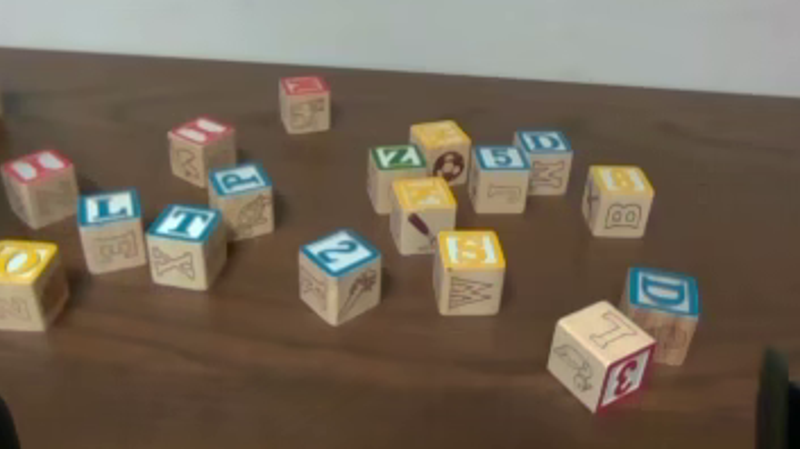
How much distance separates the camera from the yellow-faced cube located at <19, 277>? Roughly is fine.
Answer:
328 millimetres
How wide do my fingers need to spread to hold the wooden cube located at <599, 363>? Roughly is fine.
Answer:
46 millimetres
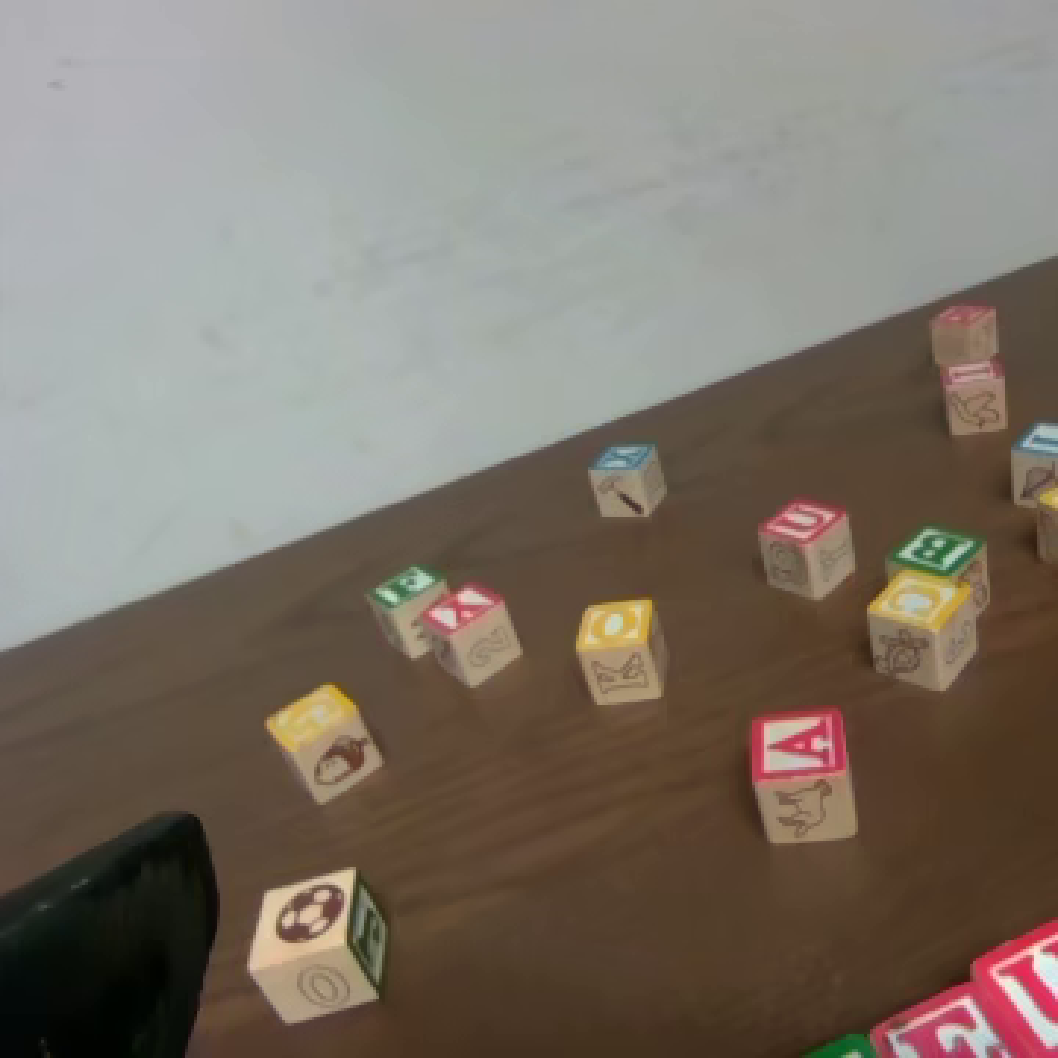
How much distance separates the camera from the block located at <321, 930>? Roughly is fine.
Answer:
284 millimetres
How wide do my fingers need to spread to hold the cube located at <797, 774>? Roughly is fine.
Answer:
29 millimetres
